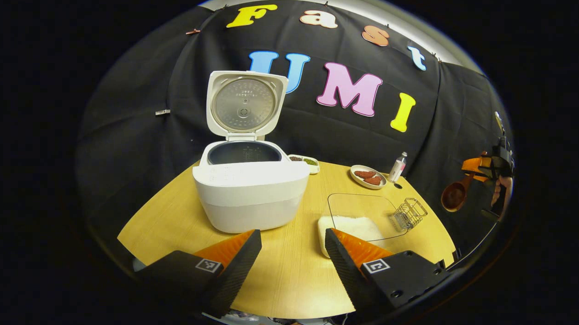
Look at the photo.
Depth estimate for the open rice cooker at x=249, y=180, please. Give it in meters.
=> 0.224 metres.
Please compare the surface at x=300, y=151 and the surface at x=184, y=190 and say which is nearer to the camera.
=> The surface at x=184, y=190.
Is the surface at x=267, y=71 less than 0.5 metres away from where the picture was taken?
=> No.
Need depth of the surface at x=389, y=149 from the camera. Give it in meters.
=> 0.744 metres.
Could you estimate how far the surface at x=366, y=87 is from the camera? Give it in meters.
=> 0.633 metres.
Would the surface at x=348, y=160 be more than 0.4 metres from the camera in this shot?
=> Yes.
